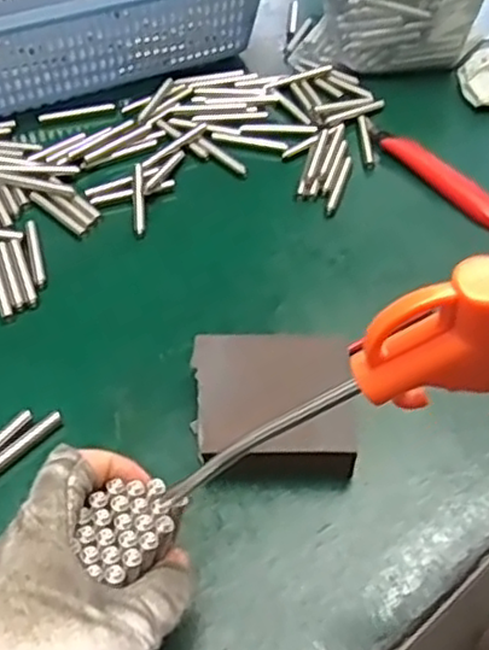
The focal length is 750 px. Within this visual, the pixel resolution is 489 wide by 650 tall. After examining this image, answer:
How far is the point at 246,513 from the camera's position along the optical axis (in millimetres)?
374

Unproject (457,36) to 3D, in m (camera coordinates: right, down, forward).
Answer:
(0.178, -0.241, 0.602)

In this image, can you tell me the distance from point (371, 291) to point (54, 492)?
9.35 inches

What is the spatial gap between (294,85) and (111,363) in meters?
0.301

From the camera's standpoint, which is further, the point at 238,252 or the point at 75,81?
the point at 75,81

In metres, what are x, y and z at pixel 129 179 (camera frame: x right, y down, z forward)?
(-0.081, -0.103, 0.524)

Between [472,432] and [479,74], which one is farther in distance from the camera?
[479,74]

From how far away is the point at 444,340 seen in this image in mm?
241

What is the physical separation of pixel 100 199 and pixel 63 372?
0.466ft

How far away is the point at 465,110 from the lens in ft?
1.931

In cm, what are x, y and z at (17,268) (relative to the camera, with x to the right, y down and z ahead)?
(-14.3, -3.6, 47.7)

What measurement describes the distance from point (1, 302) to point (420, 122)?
0.351 metres

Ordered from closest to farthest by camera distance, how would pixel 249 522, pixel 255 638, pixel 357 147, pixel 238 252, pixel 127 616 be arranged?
pixel 127 616 < pixel 255 638 < pixel 249 522 < pixel 238 252 < pixel 357 147

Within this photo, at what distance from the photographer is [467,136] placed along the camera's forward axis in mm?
573

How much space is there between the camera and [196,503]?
14.82 inches

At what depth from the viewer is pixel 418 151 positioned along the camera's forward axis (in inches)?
20.83

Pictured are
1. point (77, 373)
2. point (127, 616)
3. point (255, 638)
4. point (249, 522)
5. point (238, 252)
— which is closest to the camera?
point (127, 616)

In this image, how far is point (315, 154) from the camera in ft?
1.759

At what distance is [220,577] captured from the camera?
35.5cm

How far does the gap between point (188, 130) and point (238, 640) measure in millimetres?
369

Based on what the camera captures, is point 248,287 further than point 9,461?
Yes

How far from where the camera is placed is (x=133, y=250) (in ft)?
1.610

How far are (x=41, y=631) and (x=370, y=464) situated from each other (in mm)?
177
